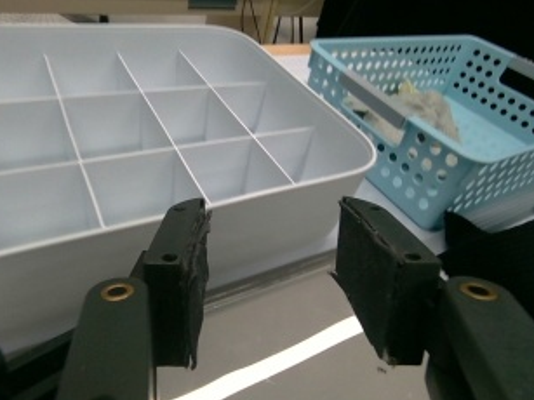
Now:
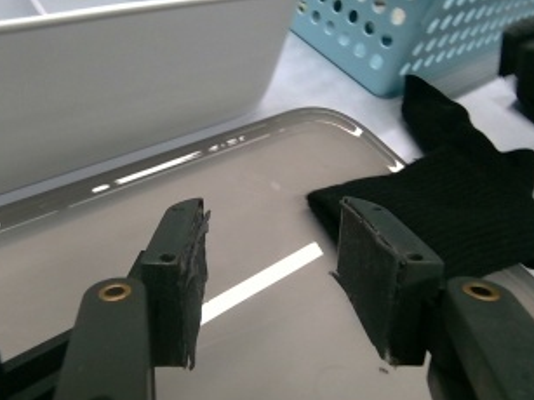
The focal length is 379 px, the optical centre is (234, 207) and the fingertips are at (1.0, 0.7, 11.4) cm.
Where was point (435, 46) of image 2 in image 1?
[473, 195]
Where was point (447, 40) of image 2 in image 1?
[483, 190]
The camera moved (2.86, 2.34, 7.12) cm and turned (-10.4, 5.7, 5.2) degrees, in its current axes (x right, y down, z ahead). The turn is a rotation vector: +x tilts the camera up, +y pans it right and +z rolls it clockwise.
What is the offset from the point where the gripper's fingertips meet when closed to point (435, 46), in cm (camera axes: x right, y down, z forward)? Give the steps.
In image 1: (473, 195)
Lens distortion: small
With the camera's turn undone = (473, 195) rotated by (10.4, -5.7, -5.2) degrees = (424, 108)
Disparity in y = 108 - 46 = 62 px
Pixels from centre = 108 - 207 = -99 px
Depth = (focal length · move down - pixels from centre · move ahead) / disparity = (379 · 2.34 - (-99) · 7.12) / 62 = (886.86 - (-704.88)) / 62 = 1591.74 / 62 = 25.7 cm
Right of the camera ≈ 13.9 cm
Down from the camera ≈ -11.0 cm
Offset = (right, down, depth) - fingertips = (13.9, -11.0, 25.7) - (1.0, 0.7, 11.4) = (12.9, -11.7, 14.3) cm
If I closed now, would that point be between the fingertips? no
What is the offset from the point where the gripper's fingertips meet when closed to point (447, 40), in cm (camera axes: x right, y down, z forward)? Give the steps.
In image 1: (483, 190)
Lens distortion: small
With the camera's turn undone = (483, 190) rotated by (10.4, -5.7, -5.2) degrees = (433, 102)
Disparity in y = 102 - 40 = 62 px
Pixels from centre = 102 - 207 = -105 px
Depth = (focal length · move down - pixels from centre · move ahead) / disparity = (379 · 2.34 - (-105) · 7.12) / 62 = (886.86 - (-747.6)) / 62 = 1634.46 / 62 = 26.4 cm
Right of the camera ≈ 15.0 cm
Down from the camera ≈ -11.8 cm
Offset = (right, down, depth) - fingertips = (15.0, -11.8, 26.4) - (1.0, 0.7, 11.4) = (14.0, -12.5, 15.0) cm
If I closed now, would that point be between the fingertips? no
